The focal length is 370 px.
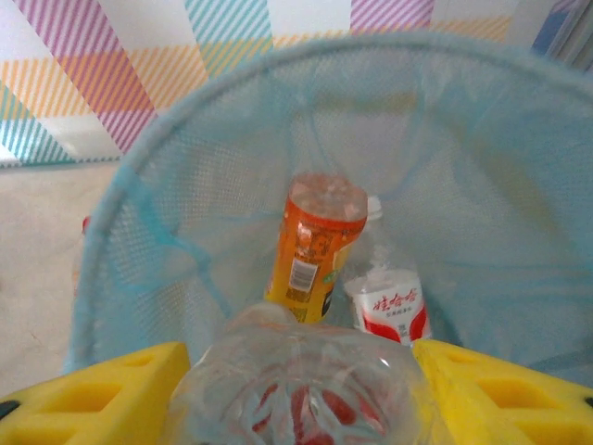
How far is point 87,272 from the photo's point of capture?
15.2 cm

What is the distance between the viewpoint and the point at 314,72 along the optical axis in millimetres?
211

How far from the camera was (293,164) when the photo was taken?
0.793 ft

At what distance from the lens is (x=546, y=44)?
42.1 cm

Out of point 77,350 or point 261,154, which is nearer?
point 77,350

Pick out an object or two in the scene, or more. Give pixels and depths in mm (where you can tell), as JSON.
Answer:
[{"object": "white-and-red labelled bottle", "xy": [389, 304]}, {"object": "gripped bottle", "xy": [278, 366]}, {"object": "orange bottle", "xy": [310, 246], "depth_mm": 256}]

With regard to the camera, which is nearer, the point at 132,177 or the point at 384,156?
the point at 132,177

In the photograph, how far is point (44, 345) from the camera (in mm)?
425

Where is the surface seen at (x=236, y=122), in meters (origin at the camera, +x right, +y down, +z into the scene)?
(-0.031, -0.056, 0.201)

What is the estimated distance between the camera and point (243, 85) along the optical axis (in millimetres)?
199

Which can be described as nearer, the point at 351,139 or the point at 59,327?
the point at 351,139

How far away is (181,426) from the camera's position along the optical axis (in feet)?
0.255

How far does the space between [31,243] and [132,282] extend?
0.431m

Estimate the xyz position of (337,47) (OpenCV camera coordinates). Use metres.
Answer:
(0.026, -0.102, 0.209)

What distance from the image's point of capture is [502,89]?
0.196 meters

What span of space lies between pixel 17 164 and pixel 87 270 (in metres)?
0.585

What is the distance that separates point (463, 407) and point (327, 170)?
204 mm

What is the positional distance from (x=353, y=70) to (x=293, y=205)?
0.093 meters
